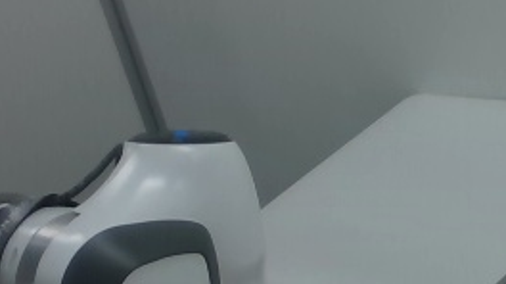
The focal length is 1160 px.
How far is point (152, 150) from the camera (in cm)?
72.9
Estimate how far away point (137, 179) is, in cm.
72.0
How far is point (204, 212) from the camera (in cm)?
73.8
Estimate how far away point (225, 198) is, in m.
0.747
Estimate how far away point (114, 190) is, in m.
0.716
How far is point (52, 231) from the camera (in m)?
0.702
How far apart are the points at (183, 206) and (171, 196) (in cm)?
1.0
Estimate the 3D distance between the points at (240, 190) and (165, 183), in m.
0.055
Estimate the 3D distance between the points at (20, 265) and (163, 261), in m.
0.087
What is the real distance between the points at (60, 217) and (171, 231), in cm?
6.9
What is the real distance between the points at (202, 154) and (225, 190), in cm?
2.8
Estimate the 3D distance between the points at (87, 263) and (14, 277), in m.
0.057
